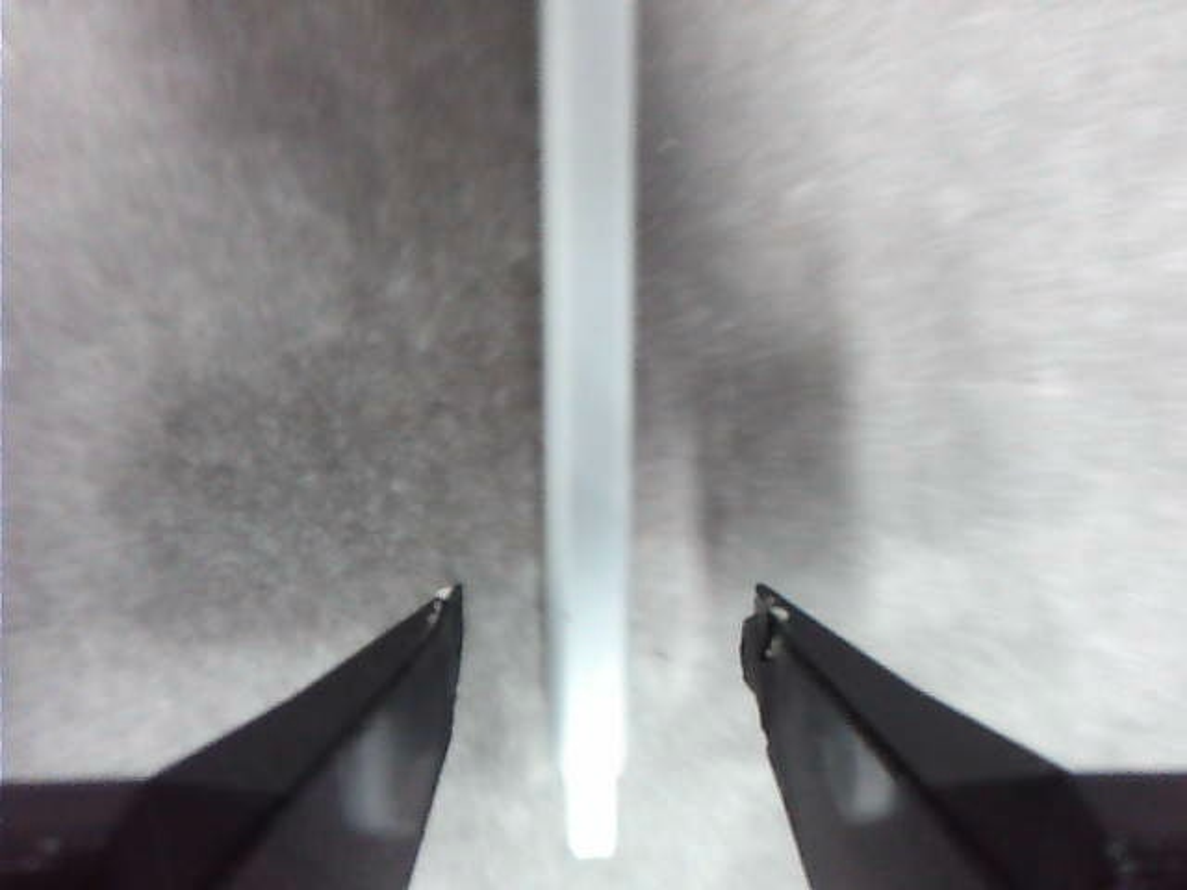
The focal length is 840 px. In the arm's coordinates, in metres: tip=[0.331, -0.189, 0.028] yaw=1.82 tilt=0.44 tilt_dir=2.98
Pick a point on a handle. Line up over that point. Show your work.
Handle: at (588, 466)
Spot straight below the gripper: (604, 614)
Gap right in the picture: about -0.002 m
Gap up in the picture: about 0.024 m
Picture right, in the arm's axes = (cos(yaw), sin(yaw)) = (cos(1.82), sin(1.82)) = (-0.247, 0.969)
Picture up, in the arm's axes = (-sin(yaw), cos(yaw)) = (-0.969, -0.247)
Move = gap right * picture right + gap up * picture up = -0.002 * (-0.247, 0.969) + 0.024 * (-0.969, -0.247) = (-0.023, -0.008) m
Target = tip + move = (0.331, -0.189) + (-0.023, -0.008) = (0.308, -0.197) m
Distance to move = sqrt((-0.023)^2 + (-0.008)^2) = 0.024 m
Lined up to begin with (within 0.02 m)? 0.024 >= 0.02, so no
